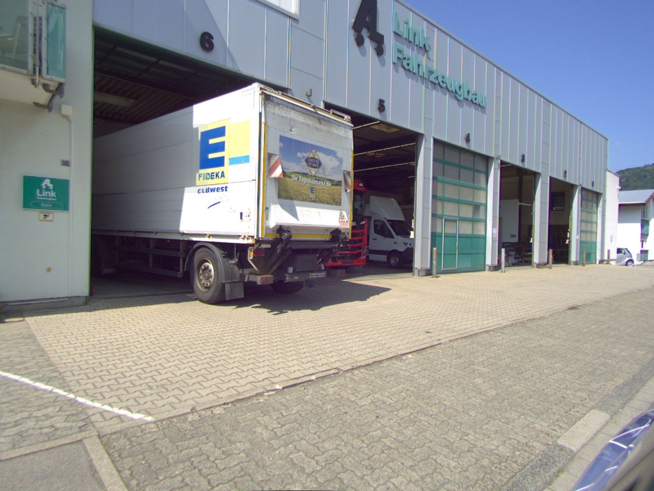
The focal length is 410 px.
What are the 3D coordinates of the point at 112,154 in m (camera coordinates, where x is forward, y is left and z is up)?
(9.70, 5.35, 2.18)

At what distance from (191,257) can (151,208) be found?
5.38 ft

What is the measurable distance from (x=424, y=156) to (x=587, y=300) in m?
6.28

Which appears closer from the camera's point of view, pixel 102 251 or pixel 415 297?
pixel 415 297

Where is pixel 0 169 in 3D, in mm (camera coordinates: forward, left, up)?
(5810, 4978, 1113)

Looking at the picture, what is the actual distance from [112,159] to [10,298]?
471cm

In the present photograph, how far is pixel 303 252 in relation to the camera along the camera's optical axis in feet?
25.3

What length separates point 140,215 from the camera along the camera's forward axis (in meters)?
8.76

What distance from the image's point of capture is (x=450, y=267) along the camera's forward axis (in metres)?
16.0

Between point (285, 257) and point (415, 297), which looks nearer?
point (285, 257)

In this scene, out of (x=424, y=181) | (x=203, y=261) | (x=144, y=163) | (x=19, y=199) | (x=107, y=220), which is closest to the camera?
(x=19, y=199)

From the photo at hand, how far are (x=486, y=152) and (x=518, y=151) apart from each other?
3.25m

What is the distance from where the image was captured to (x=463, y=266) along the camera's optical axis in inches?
653

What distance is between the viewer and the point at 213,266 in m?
7.32

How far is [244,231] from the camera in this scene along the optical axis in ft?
21.6

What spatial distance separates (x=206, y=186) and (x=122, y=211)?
341cm

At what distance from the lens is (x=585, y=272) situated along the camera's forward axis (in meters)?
20.0

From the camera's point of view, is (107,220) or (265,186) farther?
(107,220)

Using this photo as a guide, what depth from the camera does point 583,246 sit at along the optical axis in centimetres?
2707

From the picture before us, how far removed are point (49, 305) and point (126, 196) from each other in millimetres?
3538

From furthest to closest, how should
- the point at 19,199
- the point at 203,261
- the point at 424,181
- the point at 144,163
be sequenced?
the point at 424,181, the point at 144,163, the point at 203,261, the point at 19,199

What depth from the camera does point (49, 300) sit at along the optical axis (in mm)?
6315

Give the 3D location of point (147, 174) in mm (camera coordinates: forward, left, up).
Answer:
(8570, 3924, 1488)
